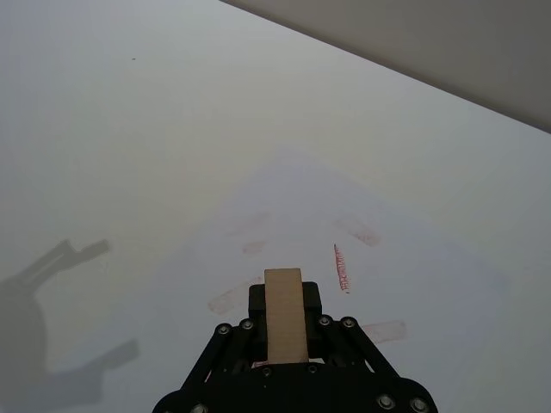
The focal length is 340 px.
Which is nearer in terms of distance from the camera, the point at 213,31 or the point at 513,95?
the point at 513,95

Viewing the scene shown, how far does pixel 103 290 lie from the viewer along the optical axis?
0.250 m

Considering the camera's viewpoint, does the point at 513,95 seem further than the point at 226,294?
Yes

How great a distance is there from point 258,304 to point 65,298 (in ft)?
0.578

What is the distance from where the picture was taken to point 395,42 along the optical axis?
0.327m

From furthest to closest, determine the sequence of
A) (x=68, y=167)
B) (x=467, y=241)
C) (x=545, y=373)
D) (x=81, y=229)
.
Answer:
(x=68, y=167), (x=81, y=229), (x=467, y=241), (x=545, y=373)

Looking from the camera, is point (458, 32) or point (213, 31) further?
point (213, 31)

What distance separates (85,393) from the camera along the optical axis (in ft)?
0.707

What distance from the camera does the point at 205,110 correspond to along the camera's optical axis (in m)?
0.327

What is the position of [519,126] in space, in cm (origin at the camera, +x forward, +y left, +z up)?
(29.1, -21.5, 7.0)

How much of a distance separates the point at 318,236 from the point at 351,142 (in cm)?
9.5

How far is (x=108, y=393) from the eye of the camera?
0.705 ft

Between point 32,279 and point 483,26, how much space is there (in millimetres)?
407

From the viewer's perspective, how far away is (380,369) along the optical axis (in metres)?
0.126

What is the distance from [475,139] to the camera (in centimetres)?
28.7

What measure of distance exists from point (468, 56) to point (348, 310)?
0.243 meters

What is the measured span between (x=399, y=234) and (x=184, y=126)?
212 mm

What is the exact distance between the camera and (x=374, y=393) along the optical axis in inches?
4.22

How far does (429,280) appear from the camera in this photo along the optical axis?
23.4 centimetres

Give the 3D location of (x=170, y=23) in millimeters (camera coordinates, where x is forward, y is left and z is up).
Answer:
(405, 122, 221)

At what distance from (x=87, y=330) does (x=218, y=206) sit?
0.423 feet

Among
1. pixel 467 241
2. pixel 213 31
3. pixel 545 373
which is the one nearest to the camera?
pixel 545 373

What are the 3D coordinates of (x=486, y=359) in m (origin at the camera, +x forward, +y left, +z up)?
(0.209, -0.134, -0.095)
